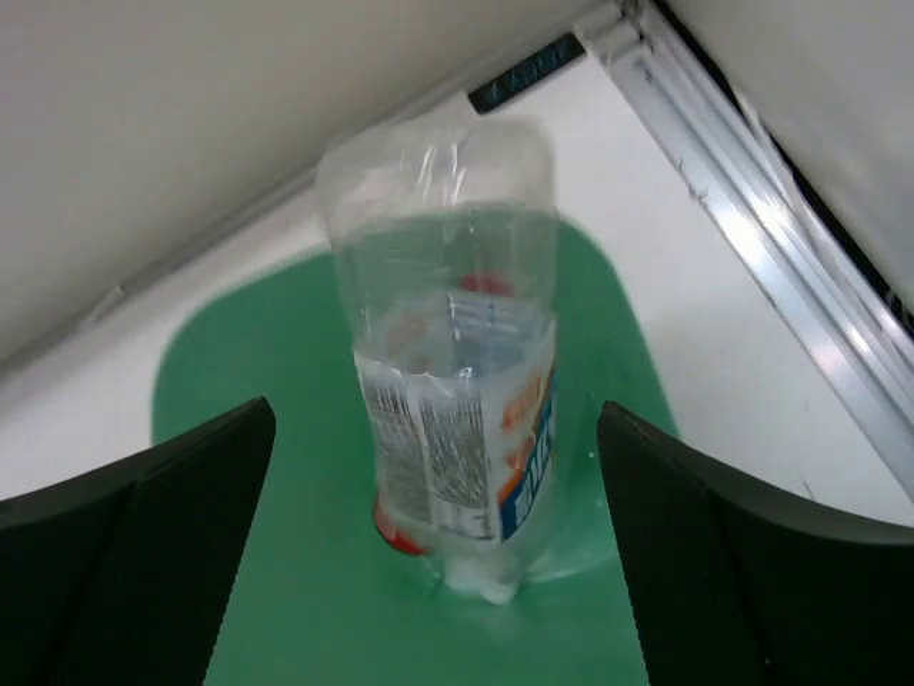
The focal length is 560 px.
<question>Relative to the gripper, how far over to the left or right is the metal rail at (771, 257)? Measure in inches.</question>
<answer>The lateral move that lines the hand up with the metal rail at (771, 257) is 9.9 inches right.</answer>
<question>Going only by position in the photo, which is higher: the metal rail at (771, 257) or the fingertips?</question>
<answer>The metal rail at (771, 257) is higher in the photo.</answer>
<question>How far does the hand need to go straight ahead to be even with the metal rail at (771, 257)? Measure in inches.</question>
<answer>The approach-axis offset between the TCP and the metal rail at (771, 257) is 9.9 inches.</answer>
